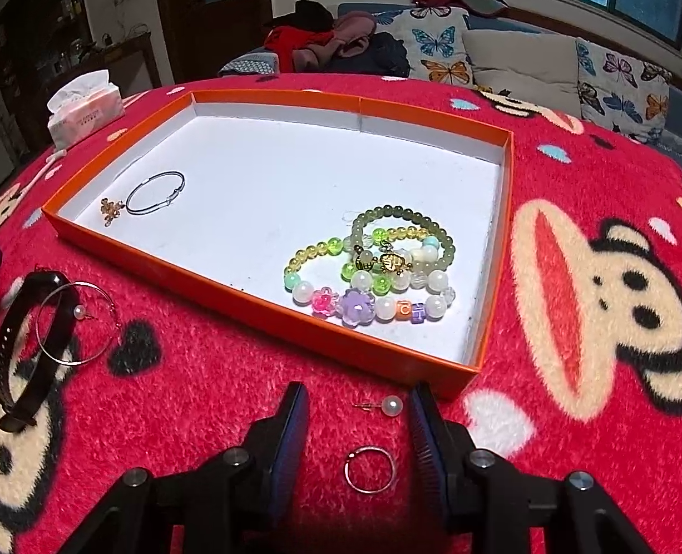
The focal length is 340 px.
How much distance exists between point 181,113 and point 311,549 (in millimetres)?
355

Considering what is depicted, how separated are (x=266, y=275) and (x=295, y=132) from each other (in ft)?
0.493

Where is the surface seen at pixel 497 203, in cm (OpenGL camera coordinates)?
(9.5, 4.6, -19.0)

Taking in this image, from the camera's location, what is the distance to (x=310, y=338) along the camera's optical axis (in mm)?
124

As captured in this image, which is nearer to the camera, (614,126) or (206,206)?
(206,206)

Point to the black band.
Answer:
(13, 361)

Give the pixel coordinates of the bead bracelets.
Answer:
(377,272)

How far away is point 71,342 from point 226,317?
96 mm

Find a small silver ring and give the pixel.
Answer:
[371, 468]

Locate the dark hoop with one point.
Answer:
[154, 191]

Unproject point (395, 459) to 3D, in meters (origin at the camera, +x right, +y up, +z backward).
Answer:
(0.019, -0.064, -0.108)

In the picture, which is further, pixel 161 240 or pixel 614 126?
pixel 614 126

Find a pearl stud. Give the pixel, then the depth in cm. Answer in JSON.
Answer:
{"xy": [392, 405], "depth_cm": 11.9}

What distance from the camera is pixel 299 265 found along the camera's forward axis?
0.164 m

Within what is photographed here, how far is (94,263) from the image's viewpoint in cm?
18.0

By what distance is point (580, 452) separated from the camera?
9.7 cm

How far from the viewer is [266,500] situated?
0.064 m

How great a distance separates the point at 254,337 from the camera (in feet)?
0.475

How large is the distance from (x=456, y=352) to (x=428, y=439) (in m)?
0.054

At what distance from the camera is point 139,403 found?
4.79 inches

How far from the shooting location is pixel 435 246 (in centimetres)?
16.5

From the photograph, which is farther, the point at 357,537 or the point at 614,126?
the point at 614,126
